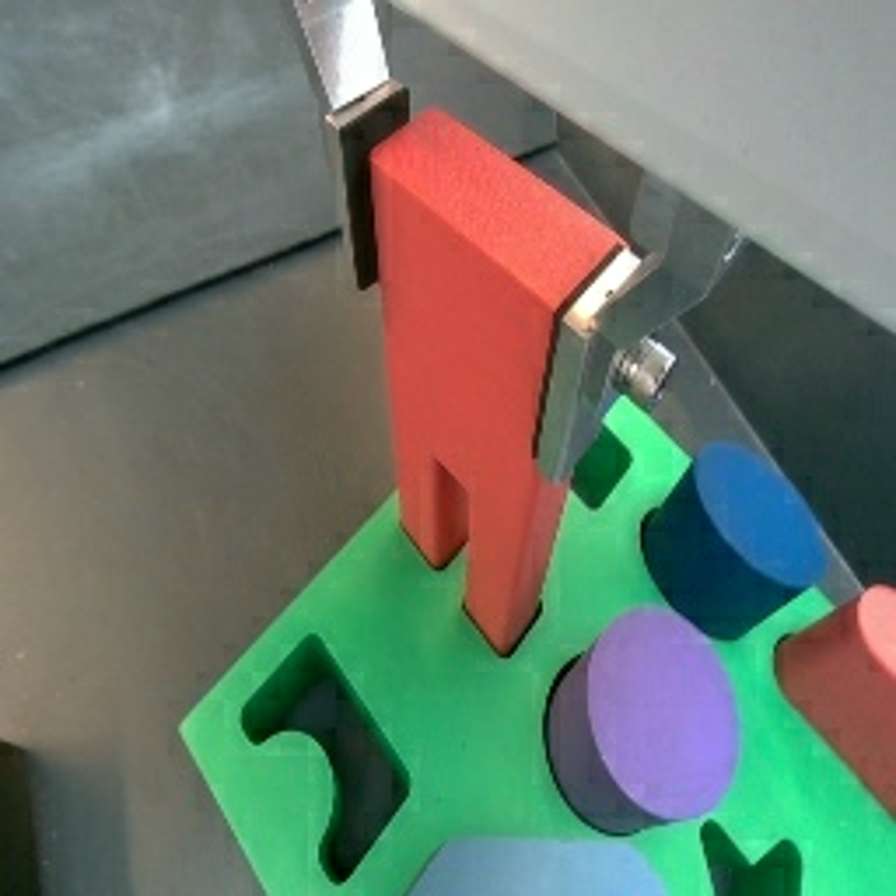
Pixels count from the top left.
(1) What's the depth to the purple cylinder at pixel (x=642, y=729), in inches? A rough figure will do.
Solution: 7 in, roughly.
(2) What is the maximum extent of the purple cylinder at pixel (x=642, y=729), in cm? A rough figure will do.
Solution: Looks like 6 cm.
